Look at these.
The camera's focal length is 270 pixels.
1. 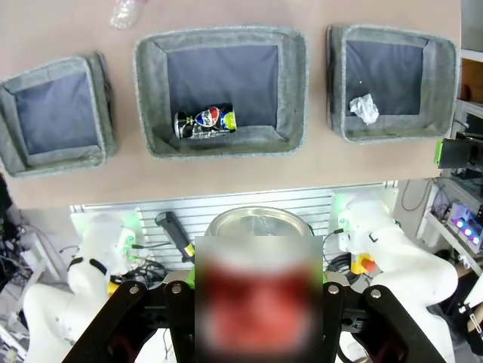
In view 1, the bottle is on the left.
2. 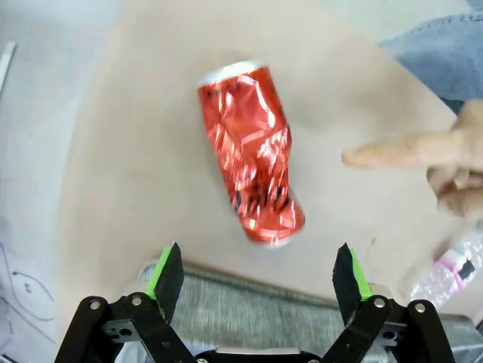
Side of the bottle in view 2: right.
